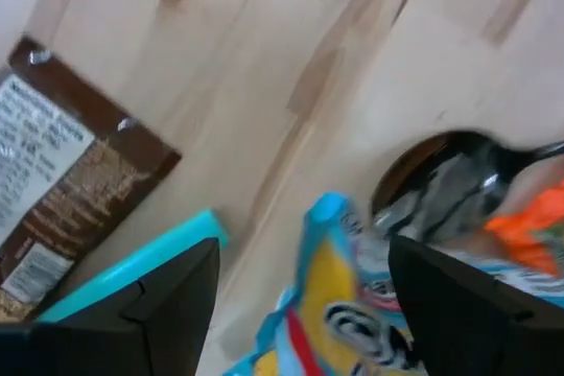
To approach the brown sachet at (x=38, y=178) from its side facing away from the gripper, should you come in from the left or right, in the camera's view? Left
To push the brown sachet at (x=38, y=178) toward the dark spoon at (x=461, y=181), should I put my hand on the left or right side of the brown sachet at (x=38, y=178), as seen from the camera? Left
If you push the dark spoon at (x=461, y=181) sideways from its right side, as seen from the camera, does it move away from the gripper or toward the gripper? Toward the gripper
